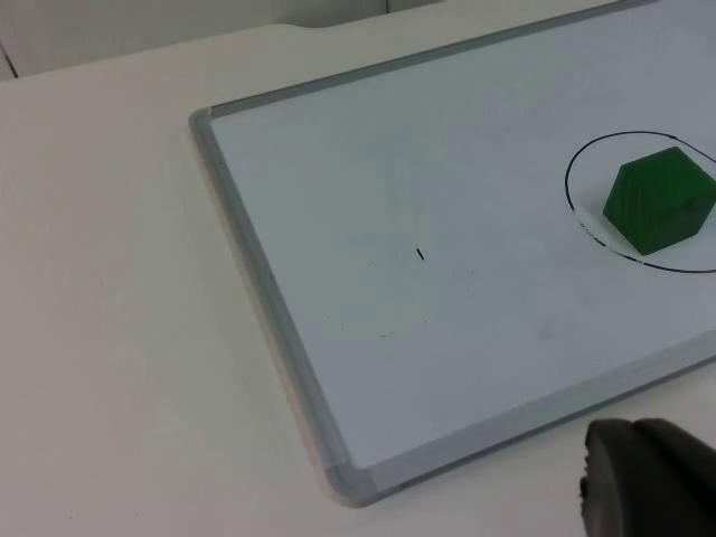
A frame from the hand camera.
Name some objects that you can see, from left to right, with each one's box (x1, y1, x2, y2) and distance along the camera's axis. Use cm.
whiteboard: [192, 0, 716, 505], 49.0 cm
green block: [603, 148, 716, 255], 47.1 cm

